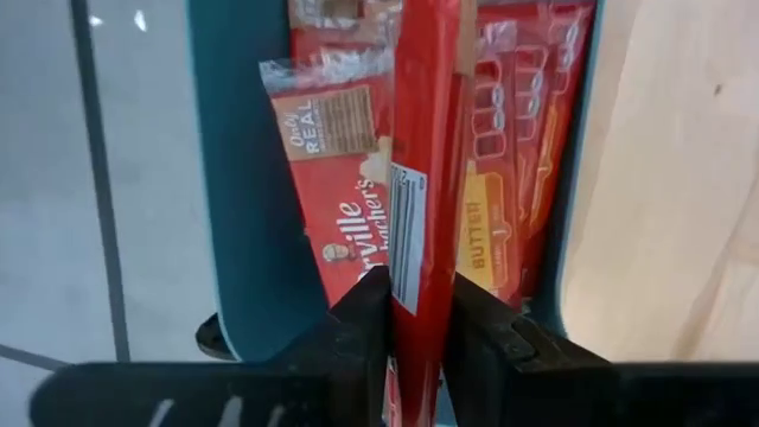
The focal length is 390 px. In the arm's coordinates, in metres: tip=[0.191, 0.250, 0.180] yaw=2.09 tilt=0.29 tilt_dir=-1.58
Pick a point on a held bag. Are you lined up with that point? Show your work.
Held bag: pixel (428, 141)
Going straight down, the gripper lands at: (417, 284)
Offset right in the image ≈ 0.007 m
Offset up in the image ≈ 0.040 m
Image right, in the arm's axes = (cos(yaw), sin(yaw)) = (cos(2.09), sin(2.09)) = (-0.496, 0.868)
Image up, in the arm's axes = (-sin(yaw), cos(yaw)) = (-0.868, -0.496)
Move = offset right × image right + offset up × image up = 0.007 × (-0.496, 0.868) + 0.040 × (-0.868, -0.496) = (-0.038, -0.014) m
Target = tip + move = (0.191, 0.250) + (-0.038, -0.014) = (0.153, 0.236) m
Distance to move = √((-0.038)² + (-0.014)²) = 0.040 m
Lined up (within 0.02 m)? 0.040 ≥ 0.02, so no
